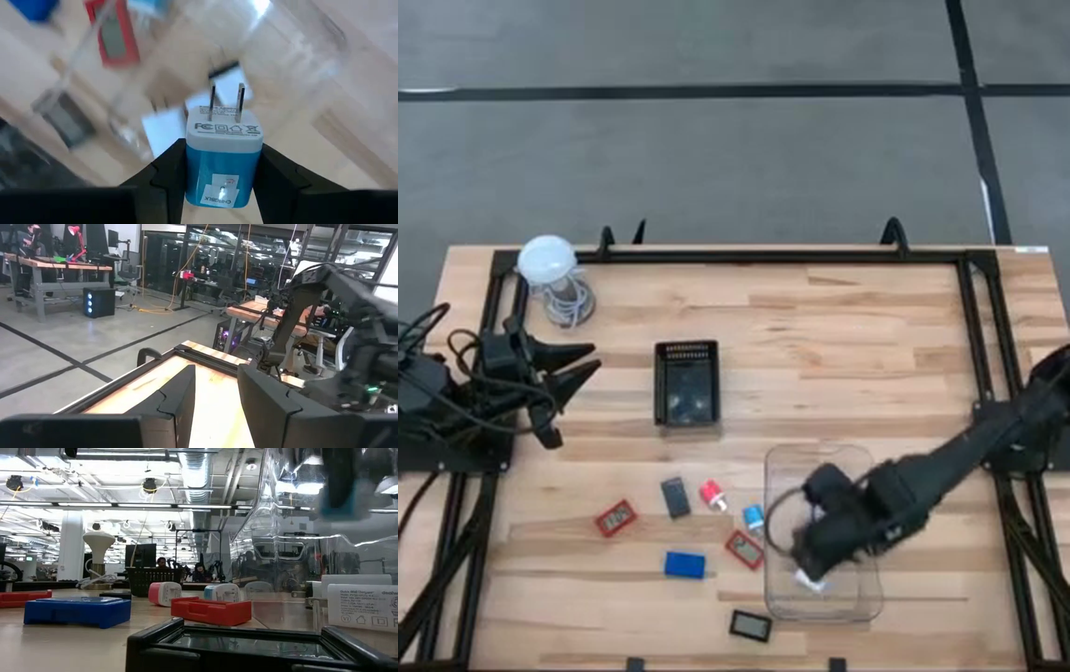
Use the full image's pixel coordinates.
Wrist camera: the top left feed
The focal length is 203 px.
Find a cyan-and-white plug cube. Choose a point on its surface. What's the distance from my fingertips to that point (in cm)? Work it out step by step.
Where the fingertips would meet: at (219, 147), depth ≈ 10.9 cm
Cyan-and-white plug cube: at (222, 163), depth ≈ 8.1 cm
Ahead = object depth − fingertip depth = 8.1 − 10.9 = -2.8 cm
Right of the fingertips ≈ -0.1 cm
Down from the fingertips ≈ 0.2 cm
Straight-line distance = √(ahead² + right² + down²) = √((-2.8)² + (-0.1)² + 0.2²) = 2.8 cm
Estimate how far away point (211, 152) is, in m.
0.079
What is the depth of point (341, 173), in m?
0.208
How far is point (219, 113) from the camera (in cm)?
9.5
